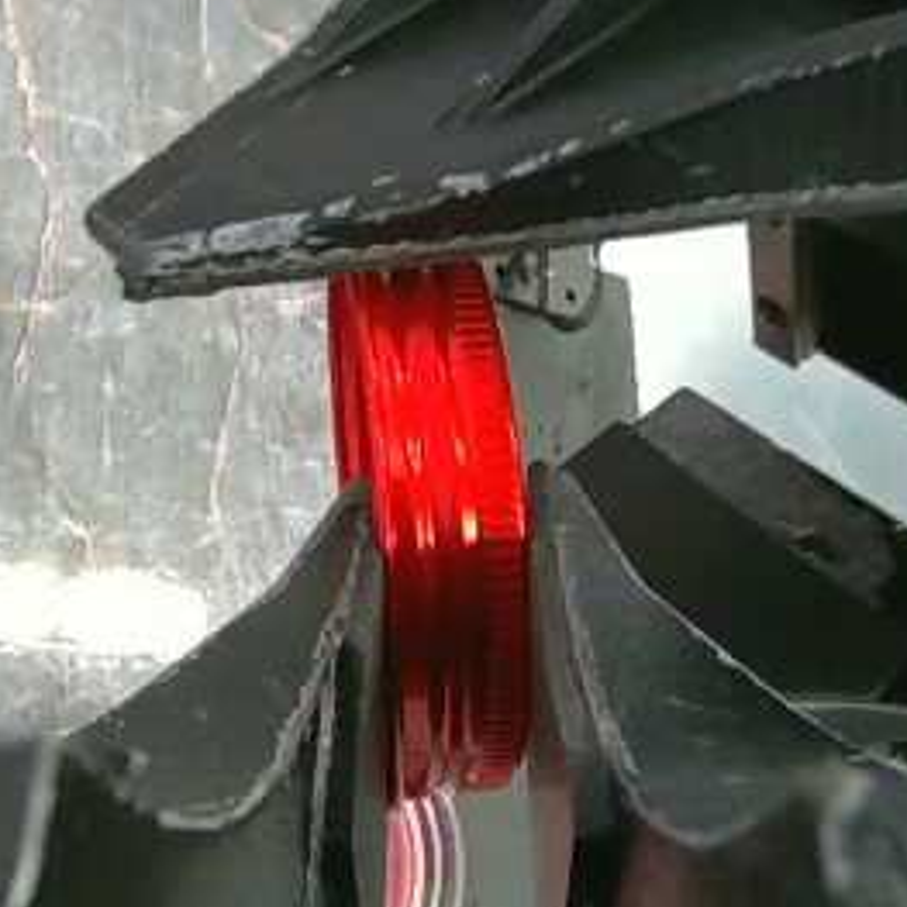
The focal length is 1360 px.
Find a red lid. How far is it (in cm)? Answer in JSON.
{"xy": [439, 432], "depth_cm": 11.9}
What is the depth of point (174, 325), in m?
0.437
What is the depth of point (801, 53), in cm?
11.2
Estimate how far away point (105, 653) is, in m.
0.388
